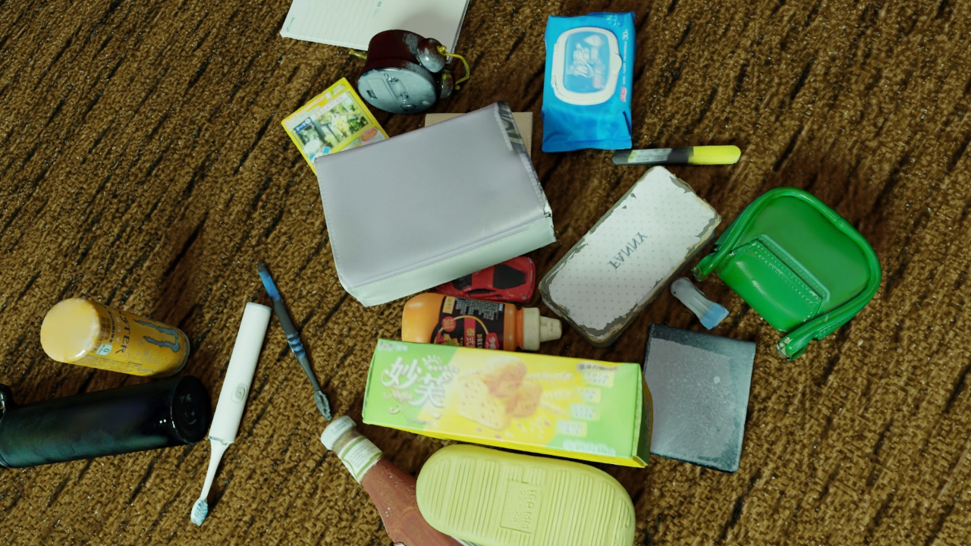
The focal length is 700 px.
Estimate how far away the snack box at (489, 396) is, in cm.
57.6
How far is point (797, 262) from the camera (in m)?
0.58
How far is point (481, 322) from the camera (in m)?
0.63
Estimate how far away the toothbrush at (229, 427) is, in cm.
69.9
